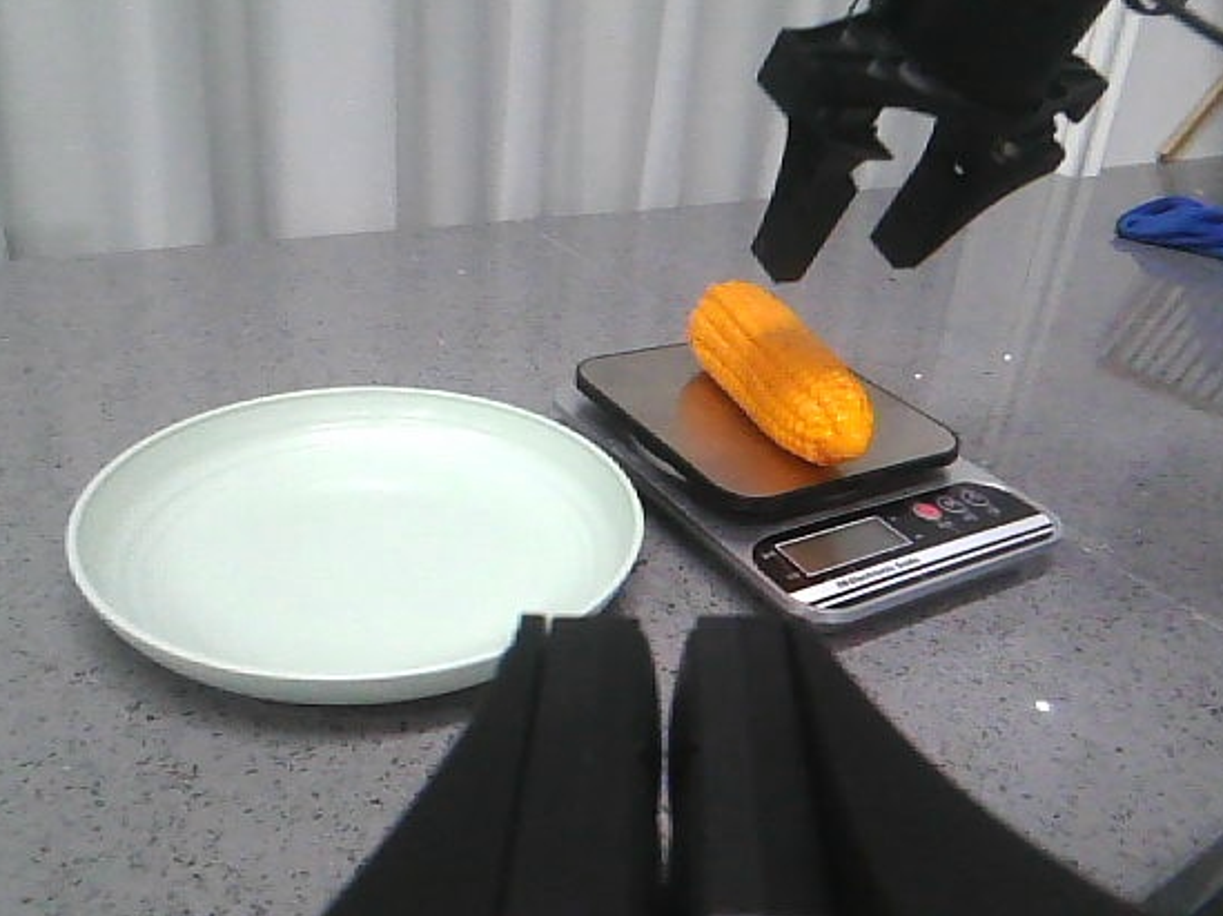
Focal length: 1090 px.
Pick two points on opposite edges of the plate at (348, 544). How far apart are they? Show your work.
Real span ≈ 19.0 cm
Edges: (67, 546), (640, 546)
Apparent span = 640 − 67 = 573 px
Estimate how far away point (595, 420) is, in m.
0.510
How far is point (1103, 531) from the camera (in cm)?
48.8
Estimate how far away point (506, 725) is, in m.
0.092
